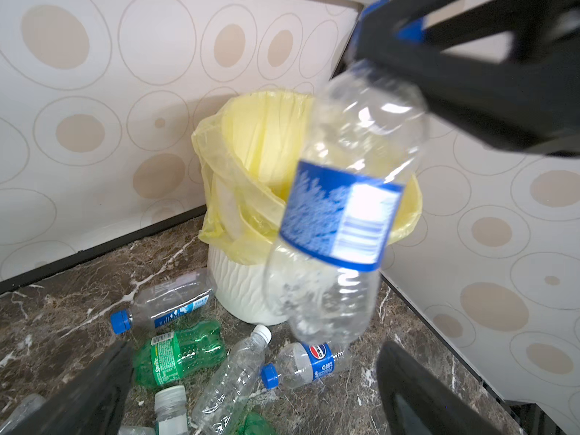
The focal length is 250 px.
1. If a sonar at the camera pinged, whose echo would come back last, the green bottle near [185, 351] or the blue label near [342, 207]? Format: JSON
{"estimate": "the green bottle"}
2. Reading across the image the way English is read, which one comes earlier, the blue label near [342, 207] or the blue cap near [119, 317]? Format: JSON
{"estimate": "the blue cap"}
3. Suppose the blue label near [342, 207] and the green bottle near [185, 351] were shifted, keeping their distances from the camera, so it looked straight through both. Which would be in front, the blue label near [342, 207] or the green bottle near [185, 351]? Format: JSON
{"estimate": "the blue label"}
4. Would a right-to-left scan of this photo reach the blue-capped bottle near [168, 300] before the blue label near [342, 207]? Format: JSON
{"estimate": "no"}
